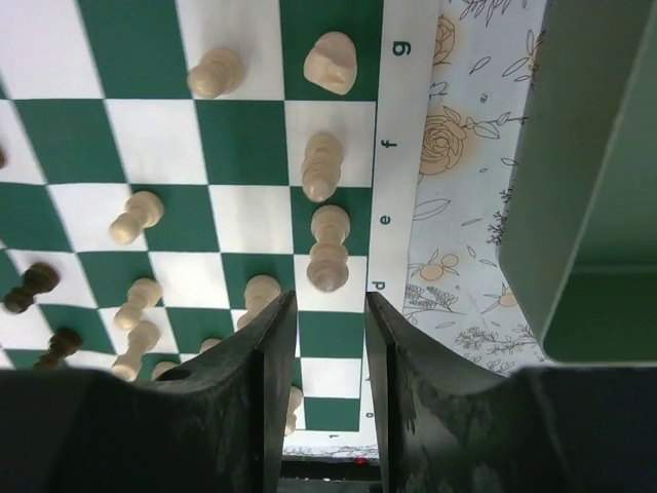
Camera distance of the board at pixel 245,144? Answer: I'd say 17.3 centimeters.
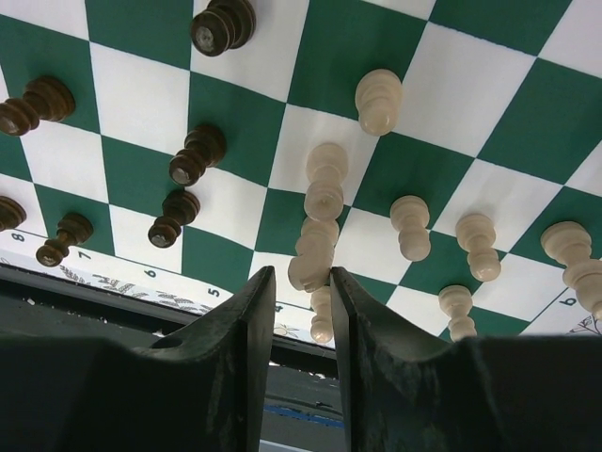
Camera distance of the cream knight at pixel 312,257? Answer: I'd say 14.7 centimeters.
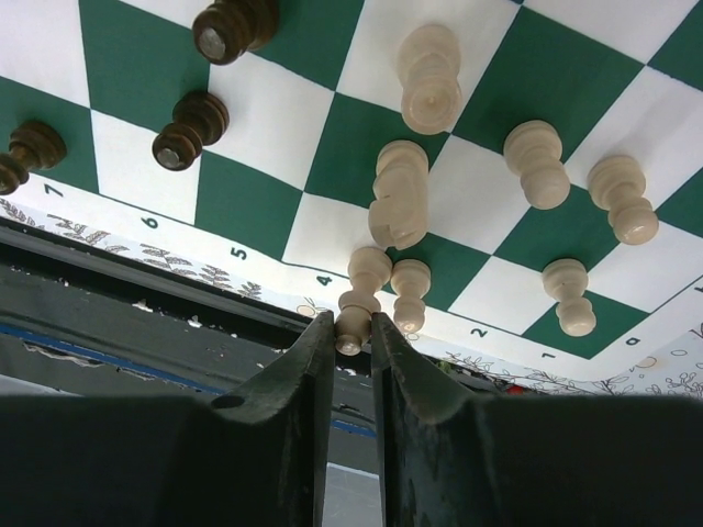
Camera distance of the cream pawn at pixel 361,288? Answer: I'd say 15.7 centimeters.
